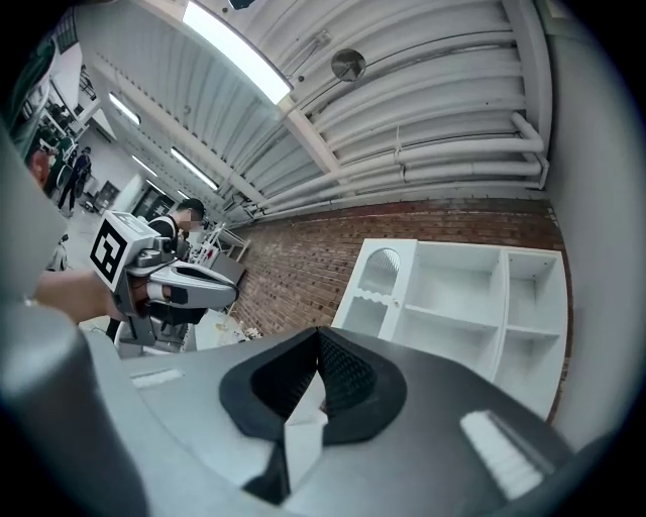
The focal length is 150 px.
Q1. Pick the farther one: the point at [380, 295] or the point at [311, 222].
A1. The point at [311, 222] lies farther out.

Q2. distance from camera to the point at [427, 318]?
A2. 24.7 in.

Q3. Which of the point at [330, 115] or the point at [379, 260] is the shorter distance from the camera?
A3. The point at [379, 260] is closer to the camera.

Q4. If you measured straight from the point at [311, 222] to the point at [330, 115] with a ruler, what would you get?
A4. Somewhere around 51.8 in.

Q5. Can you estimate how far the point at [423, 333] is from the point at [380, 295]?
A5. About 13.6 in.

Q6. Say how much deeper the point at [280, 183] sits than the point at [423, 333].
A6. 72.9 in, approximately.

